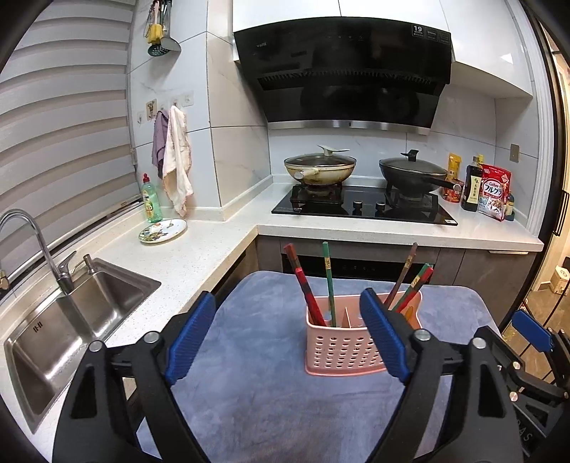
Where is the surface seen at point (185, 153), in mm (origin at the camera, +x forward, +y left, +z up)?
(734, 379, 295)

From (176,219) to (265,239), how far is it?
0.390 meters

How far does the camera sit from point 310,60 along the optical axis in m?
0.694

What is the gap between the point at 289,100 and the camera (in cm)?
96.3

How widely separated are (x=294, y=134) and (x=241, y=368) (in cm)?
116.7

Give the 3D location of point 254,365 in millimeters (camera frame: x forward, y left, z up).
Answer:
(351, 57, -250)

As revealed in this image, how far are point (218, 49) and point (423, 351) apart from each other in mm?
985

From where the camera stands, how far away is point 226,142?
2.618 ft

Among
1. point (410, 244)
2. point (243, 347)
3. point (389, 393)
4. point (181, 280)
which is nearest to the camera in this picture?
point (389, 393)

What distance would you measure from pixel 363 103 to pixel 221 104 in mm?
661

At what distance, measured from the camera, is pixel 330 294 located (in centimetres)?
31.1

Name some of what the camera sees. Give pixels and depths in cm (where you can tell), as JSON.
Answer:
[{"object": "plate", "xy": [163, 230], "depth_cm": 76.1}, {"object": "cereal bag", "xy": [493, 194]}, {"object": "blue-grey cloth", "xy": [249, 363], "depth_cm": 35.4}, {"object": "steel sink", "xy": [64, 328]}, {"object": "soap bottle", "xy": [151, 199], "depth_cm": 83.9}, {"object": "white counter", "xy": [185, 256], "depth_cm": 60.3}]

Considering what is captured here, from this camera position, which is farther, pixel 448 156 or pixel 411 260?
pixel 448 156

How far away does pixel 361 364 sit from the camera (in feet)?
0.995

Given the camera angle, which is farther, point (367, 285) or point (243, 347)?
point (367, 285)

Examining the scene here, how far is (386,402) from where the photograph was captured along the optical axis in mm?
255

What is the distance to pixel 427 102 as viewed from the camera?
754 millimetres

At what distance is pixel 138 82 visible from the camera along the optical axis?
0.648 metres
